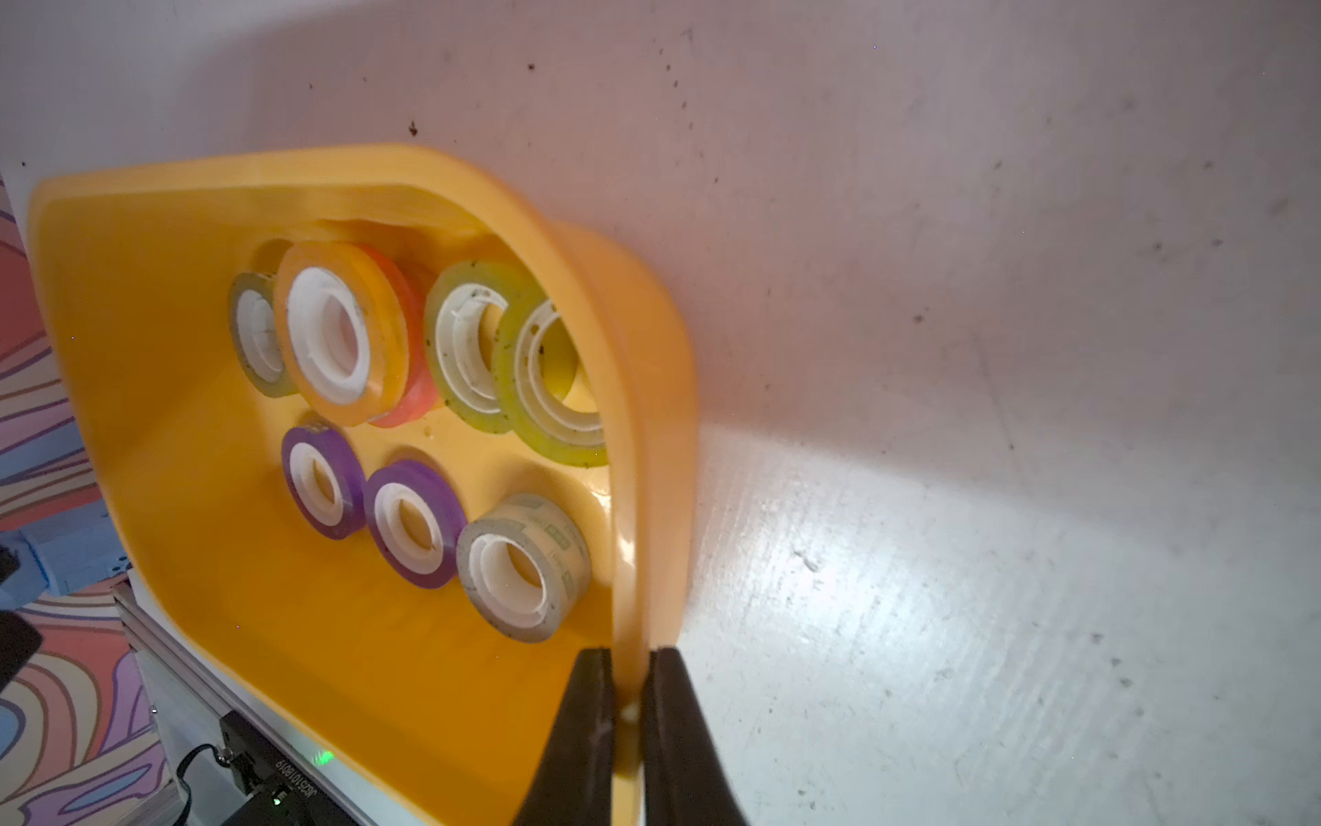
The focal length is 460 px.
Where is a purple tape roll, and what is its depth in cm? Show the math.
Location: (406, 483)
Edges: (389, 465), (447, 581)
Size in the image = sqrt((447 - 389)^2 + (581 - 465)^2) = 130 px
Physical size ≈ 5.0 cm
Distance from the camera = focal length * physical size / size in the image = 460 * 5.0 / 130 = 17.7 cm
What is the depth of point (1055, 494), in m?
0.103
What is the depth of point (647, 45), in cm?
11.6
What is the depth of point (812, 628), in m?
0.137
